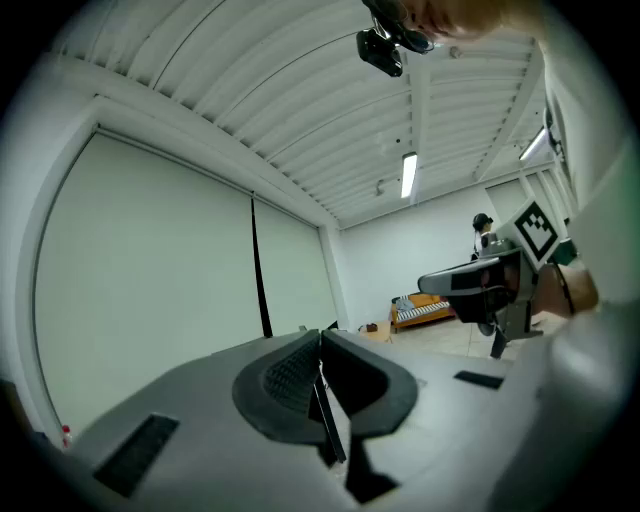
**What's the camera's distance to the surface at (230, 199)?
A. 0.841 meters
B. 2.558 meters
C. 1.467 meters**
C

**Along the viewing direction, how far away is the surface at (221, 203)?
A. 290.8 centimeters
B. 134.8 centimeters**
B

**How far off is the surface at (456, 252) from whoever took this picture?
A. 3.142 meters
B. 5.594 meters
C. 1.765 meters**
A

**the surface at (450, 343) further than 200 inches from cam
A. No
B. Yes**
A

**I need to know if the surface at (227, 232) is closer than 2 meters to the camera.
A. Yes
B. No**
A

